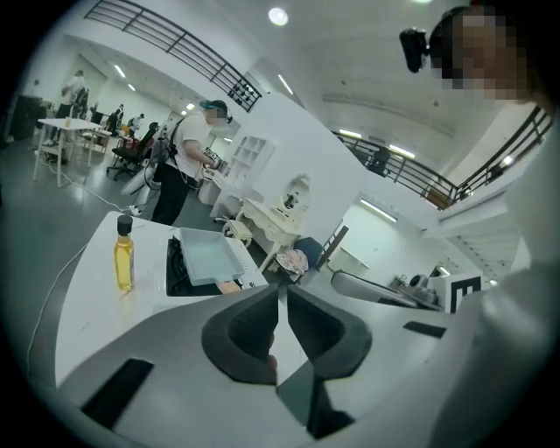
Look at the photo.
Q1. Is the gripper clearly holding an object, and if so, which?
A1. No object clearly held

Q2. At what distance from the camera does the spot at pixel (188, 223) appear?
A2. 1.89 m

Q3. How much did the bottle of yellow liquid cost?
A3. The photo doesn't show a price, so I can't tell what it cost.

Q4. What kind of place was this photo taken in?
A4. It looks like a large indoor workspace with white walls, tables and railings along an upper level.

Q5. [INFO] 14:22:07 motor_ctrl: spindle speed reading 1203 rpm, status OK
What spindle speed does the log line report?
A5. The log line reports a spindle speed of 1203 rpm.

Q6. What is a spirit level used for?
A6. A spirit level is used to check whether a surface is exactly horizontal or vertical.

